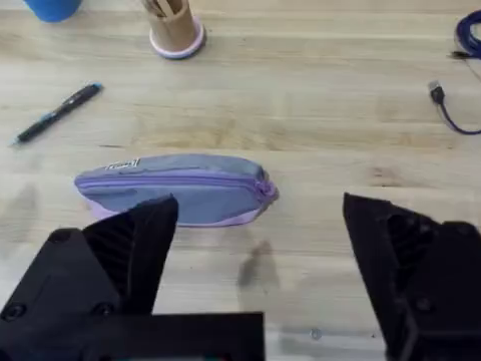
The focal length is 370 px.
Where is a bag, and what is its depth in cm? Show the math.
Pixel: (175, 189)
Endpoints: (78, 190), (278, 190)
Size in pixels = 278 − 78 = 200 px
Real size ≈ 22.8 cm
Depth = focal length × real size ÷ size in pixels = 370 × 22.8 ÷ 200 = 42.2 cm
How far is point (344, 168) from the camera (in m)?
0.481
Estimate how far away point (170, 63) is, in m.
0.542
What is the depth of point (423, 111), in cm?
50.1
